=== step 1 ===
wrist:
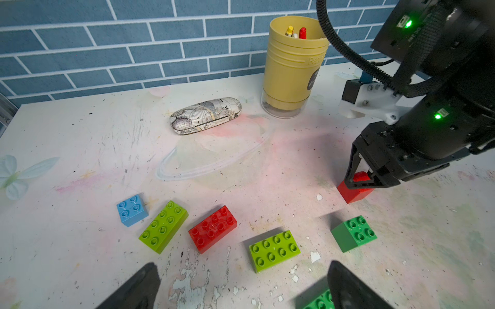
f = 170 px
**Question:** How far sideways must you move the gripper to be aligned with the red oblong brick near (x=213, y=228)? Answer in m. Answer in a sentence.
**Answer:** The lateral offset of the red oblong brick near (x=213, y=228) from the gripper fingertips is 0.041 metres to the left.

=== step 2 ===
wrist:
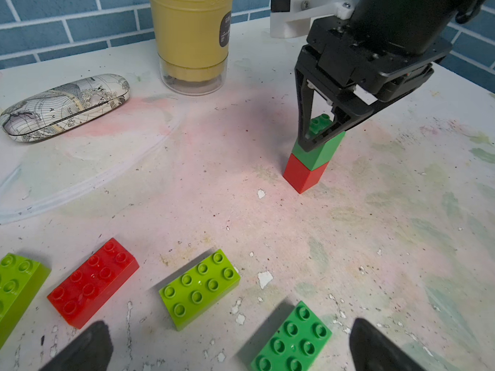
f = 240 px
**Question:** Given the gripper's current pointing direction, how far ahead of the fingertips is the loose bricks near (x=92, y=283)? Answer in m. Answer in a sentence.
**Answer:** The axial distance from the jaws to the loose bricks near (x=92, y=283) is 0.086 metres.

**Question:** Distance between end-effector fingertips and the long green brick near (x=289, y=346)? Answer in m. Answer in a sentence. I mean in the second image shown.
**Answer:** The gap from the gripper tips to the long green brick near (x=289, y=346) is around 0.122 metres.

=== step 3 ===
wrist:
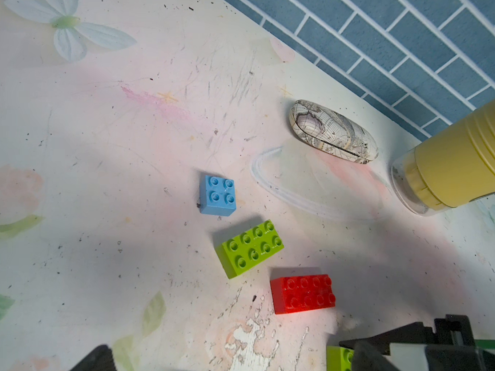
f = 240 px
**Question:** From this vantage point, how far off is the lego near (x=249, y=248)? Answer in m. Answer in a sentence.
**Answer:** The lego near (x=249, y=248) lies at roughly 0.237 metres from the camera.

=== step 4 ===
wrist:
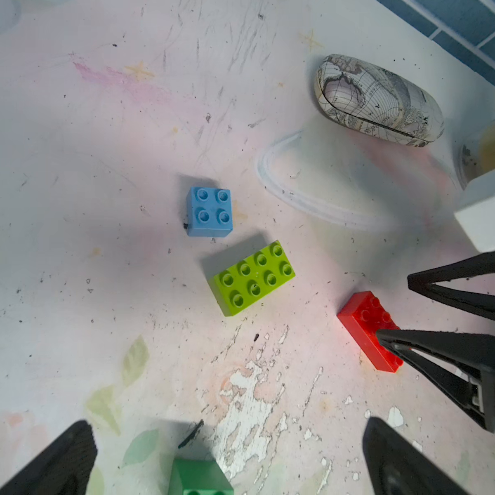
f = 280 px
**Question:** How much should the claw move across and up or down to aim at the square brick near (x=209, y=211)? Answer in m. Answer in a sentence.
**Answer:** The sideways and vertical offset from the gripper's axis to the square brick near (x=209, y=211) is 0.014 metres to the left and 0.025 metres up.

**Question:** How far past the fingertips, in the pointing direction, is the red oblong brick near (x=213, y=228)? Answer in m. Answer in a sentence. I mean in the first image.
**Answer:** The approach-axis offset between the TCP and the red oblong brick near (x=213, y=228) is 0.122 metres.

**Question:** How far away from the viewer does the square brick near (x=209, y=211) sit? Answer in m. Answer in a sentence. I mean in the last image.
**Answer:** The square brick near (x=209, y=211) is at a depth of 0.215 metres.

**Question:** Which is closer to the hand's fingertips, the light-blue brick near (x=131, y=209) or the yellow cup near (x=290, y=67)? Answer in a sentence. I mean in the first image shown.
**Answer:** The jaws are nearer to one of the light-blue brick near (x=131, y=209) and the yellow cup near (x=290, y=67), namely the light-blue brick.

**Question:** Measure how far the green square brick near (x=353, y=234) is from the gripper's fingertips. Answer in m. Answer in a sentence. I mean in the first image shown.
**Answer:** The distance from the fingertips to the green square brick near (x=353, y=234) is 0.208 metres.

